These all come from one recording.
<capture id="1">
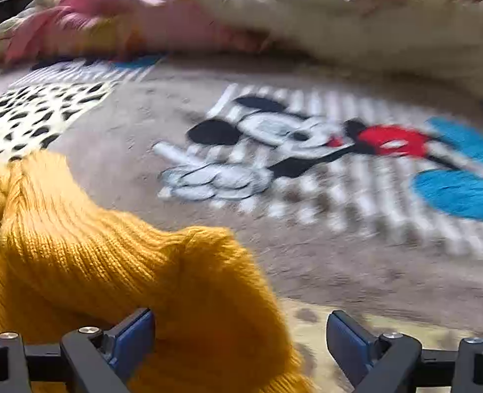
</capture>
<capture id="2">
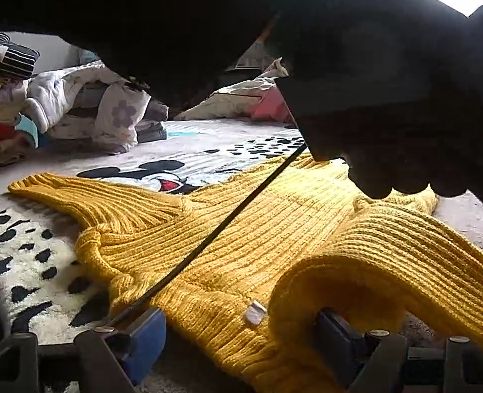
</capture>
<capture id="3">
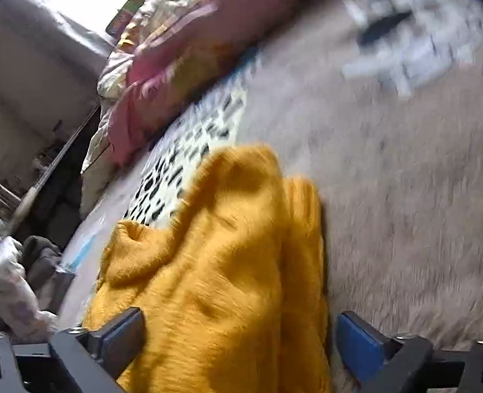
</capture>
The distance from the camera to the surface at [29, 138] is 2.106 m.
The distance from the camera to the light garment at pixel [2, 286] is 0.521 m.
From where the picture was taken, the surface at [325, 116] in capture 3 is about 0.281 m away.
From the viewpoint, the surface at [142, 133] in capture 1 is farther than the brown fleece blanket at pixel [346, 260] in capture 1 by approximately 0.164 m.
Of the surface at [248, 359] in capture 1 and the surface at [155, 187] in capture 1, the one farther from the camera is the surface at [155, 187] in capture 1.
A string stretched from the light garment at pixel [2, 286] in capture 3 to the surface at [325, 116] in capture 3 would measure 0.569 m.
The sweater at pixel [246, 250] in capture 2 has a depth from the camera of 0.249 m.
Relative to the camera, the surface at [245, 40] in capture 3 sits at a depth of 0.648 m.
